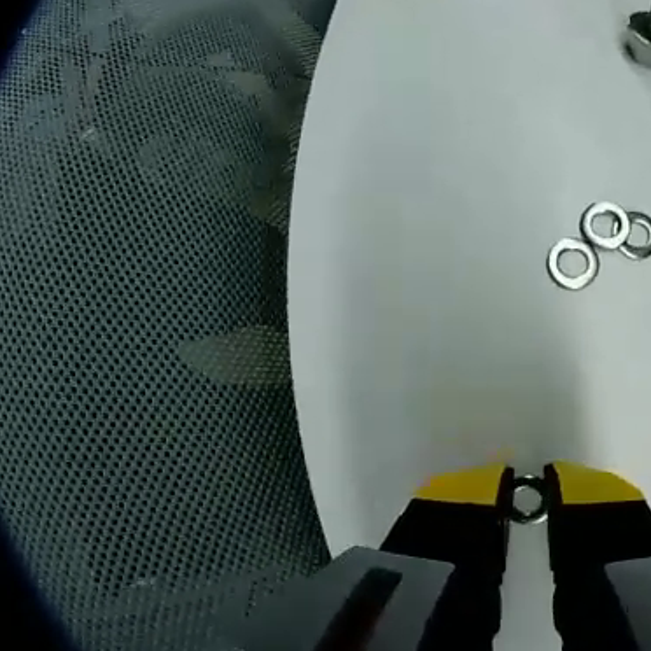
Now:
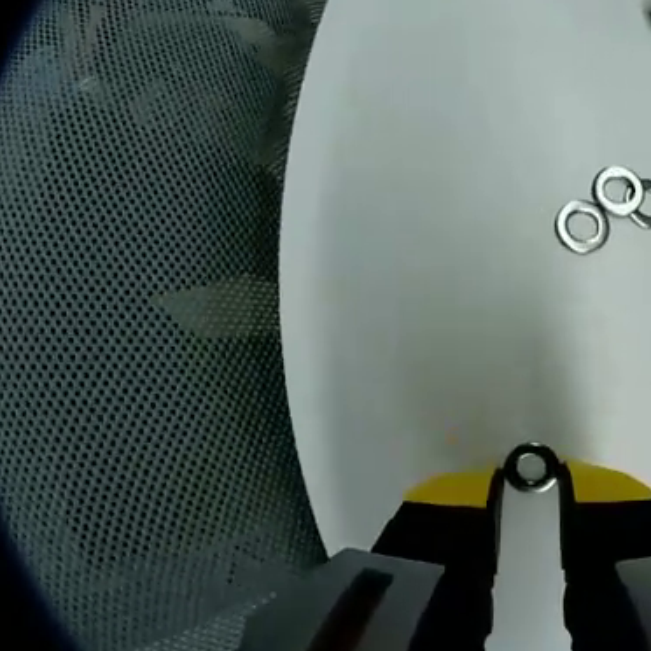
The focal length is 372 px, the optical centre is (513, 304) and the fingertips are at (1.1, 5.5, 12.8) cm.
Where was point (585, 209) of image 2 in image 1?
[575, 246]
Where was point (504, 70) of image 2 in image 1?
[489, 115]
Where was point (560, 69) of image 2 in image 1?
[542, 109]
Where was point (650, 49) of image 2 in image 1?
[627, 81]
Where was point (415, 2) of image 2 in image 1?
[402, 52]
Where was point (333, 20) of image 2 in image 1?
[325, 72]
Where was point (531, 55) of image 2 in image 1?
[513, 98]
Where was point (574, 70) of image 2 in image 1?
[555, 110]
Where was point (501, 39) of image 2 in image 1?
[484, 84]
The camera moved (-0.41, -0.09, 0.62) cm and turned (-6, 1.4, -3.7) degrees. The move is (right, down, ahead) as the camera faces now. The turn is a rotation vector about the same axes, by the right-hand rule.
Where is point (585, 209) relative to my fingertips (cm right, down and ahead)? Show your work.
Same point in image 1: (575, 246)
Lens distortion: too large to triangulate
Estimated depth ≈ 13.0 cm
Right of the camera ≈ 2.6 cm
Down from the camera ≈ -3.5 cm
Offset = (right, down, depth) − fingertips = (2.6, -3.5, 13.0) − (1.1, 5.5, 12.8) = (1.5, -9.0, 0.2) cm
Between the fingers? no
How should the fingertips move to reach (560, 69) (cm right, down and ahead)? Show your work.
Same point in image 1: (542, 109)
Lens distortion: too large to triangulate
Estimated depth ≈ 13.4 cm
Right of the camera ≈ 2.0 cm
Down from the camera ≈ -10.0 cm
Offset = (right, down, depth) − fingertips = (2.0, -10.0, 13.4) − (1.1, 5.5, 12.8) = (0.9, -15.5, 0.6) cm
Between the fingers? no
